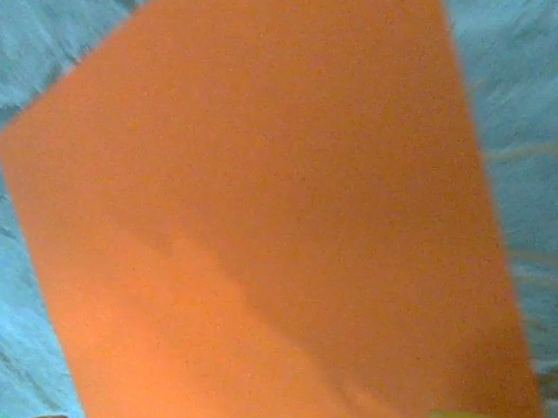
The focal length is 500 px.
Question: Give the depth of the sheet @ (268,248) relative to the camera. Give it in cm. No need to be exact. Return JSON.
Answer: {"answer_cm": 12}

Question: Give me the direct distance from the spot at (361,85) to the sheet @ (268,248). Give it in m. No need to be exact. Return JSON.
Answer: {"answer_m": 0.05}

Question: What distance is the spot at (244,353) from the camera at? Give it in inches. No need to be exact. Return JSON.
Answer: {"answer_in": 5}

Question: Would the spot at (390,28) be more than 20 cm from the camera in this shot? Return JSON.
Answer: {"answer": false}

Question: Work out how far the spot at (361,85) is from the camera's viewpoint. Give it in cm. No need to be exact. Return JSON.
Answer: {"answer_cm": 10}

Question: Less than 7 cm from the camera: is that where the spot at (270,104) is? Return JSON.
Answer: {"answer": false}

